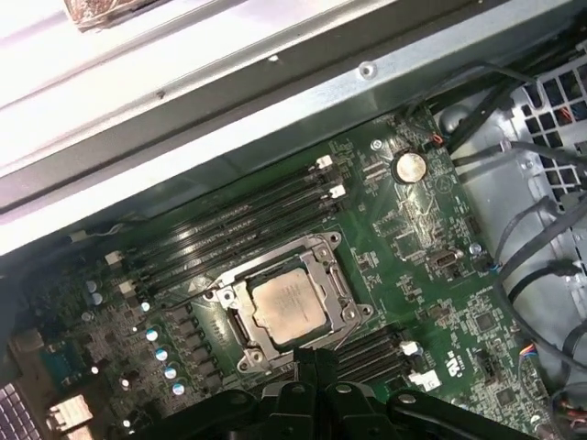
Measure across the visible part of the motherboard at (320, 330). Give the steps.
Physical size ~ 29.3 cm
Edge pixels: (107, 419), (490, 260)
Apparent size = sqrt((490 - 107)**2 + (419 - 260)**2) = 415 px
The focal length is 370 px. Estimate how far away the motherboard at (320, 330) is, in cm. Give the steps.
Depth = focal length * physical size / apparent size = 370 * 29.3 / 415 = 26.1 cm
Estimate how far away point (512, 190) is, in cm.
27.2
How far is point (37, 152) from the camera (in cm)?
27.0
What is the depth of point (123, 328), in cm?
25.3
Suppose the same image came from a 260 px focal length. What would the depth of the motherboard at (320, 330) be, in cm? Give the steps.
Depth = focal length * physical size / apparent size = 260 * 29.3 / 415 = 18.4 cm
